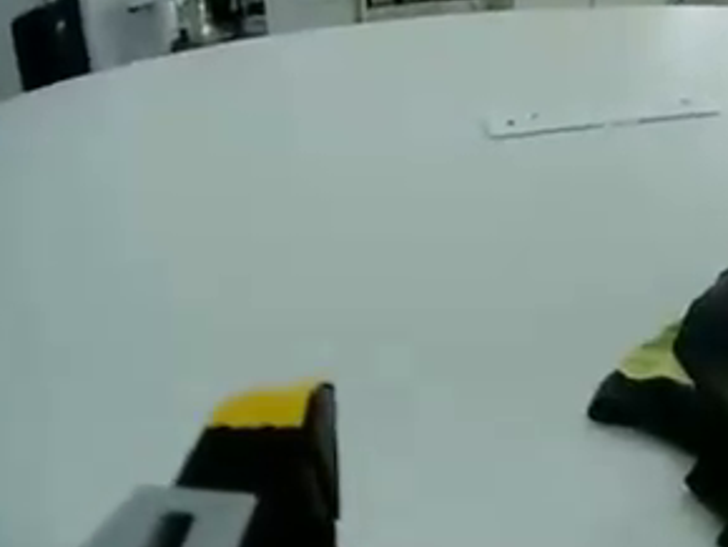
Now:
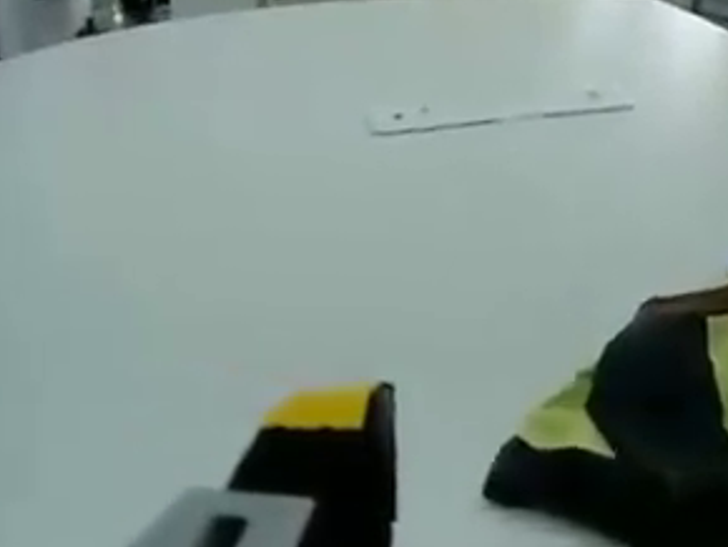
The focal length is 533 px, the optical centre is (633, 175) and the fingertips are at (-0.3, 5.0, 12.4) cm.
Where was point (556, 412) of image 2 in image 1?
[649, 353]
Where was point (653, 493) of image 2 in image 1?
[721, 419]
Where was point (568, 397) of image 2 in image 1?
[659, 343]
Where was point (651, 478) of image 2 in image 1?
[719, 402]
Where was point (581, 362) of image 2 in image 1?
[669, 319]
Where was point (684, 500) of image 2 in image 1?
out of view
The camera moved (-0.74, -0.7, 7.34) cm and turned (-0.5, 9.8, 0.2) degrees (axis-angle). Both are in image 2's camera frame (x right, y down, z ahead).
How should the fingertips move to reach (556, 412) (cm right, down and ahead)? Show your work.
Same point in image 1: (649, 353)
Lens distortion: too large to triangulate
Estimated depth ≈ 23.8 cm
Right of the camera ≈ -3.8 cm
Down from the camera ≈ 11.5 cm
From the fingertips = (right, down, depth) − fingertips = (-3.8, 11.5, 23.8) − (-0.3, 5.0, 12.4) = (-3.5, 6.5, 11.4) cm
Between the fingers? no
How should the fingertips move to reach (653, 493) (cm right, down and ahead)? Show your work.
Same point in image 1: (721, 419)
Lens distortion: too large to triangulate
Estimated depth ≈ 19.2 cm
Right of the camera ≈ 0.8 cm
Down from the camera ≈ 13.1 cm
From the fingertips = (right, down, depth) − fingertips = (0.8, 13.1, 19.2) − (-0.3, 5.0, 12.4) = (1.1, 8.1, 6.8) cm
Between the fingers? no
